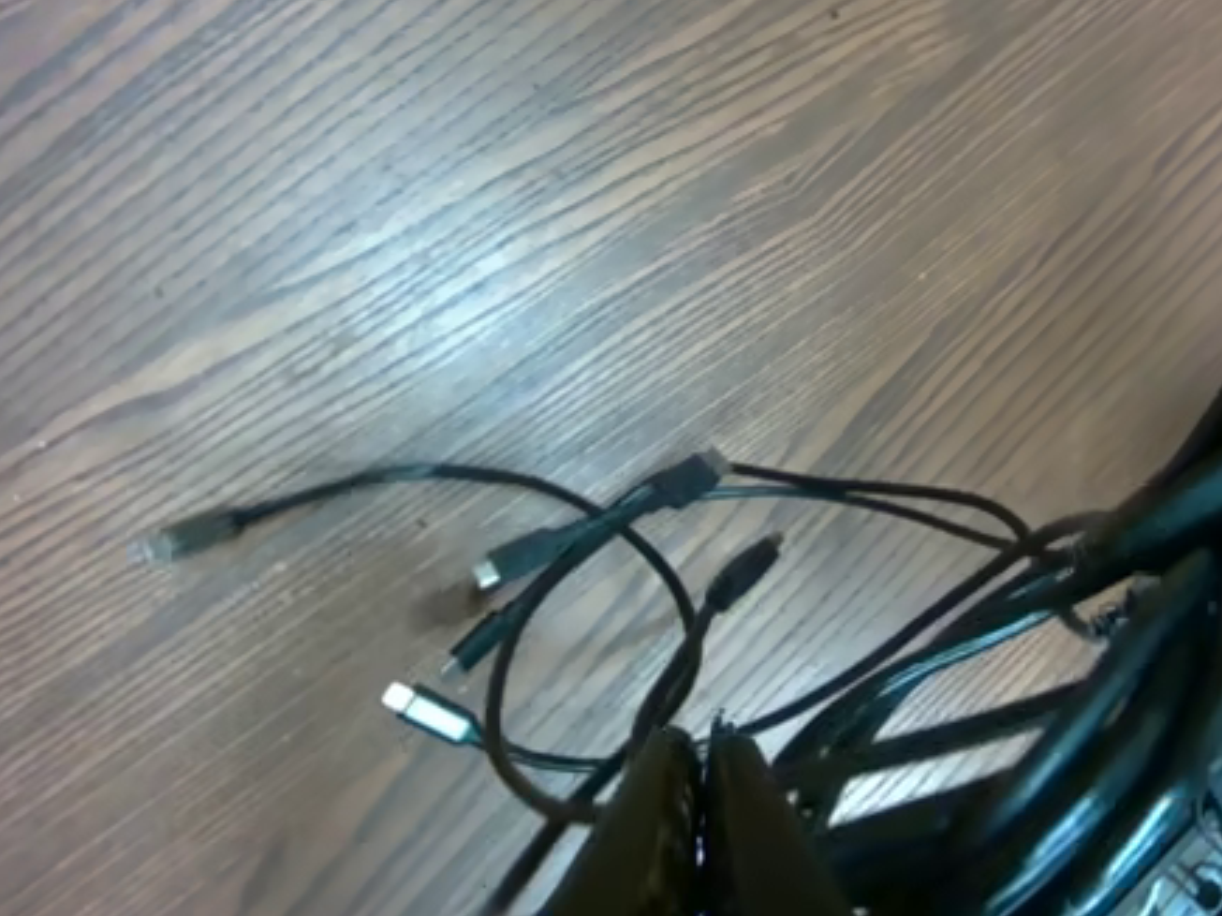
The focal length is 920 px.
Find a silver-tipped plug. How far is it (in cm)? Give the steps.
Position in the image: (419, 709)
Edges: (387, 691), (480, 738)
Size in pixels = √((480 - 387)² + (738 - 691)²) = 104 px
Real size ≈ 3.9 cm
Depth = focal length · real size / size in pixels = 920 · 3.9 / 104 = 34.5 cm
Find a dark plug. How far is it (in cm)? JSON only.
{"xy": [181, 540], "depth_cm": 32.1}
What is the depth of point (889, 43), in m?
0.401
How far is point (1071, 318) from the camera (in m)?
0.427
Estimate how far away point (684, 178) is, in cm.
37.4
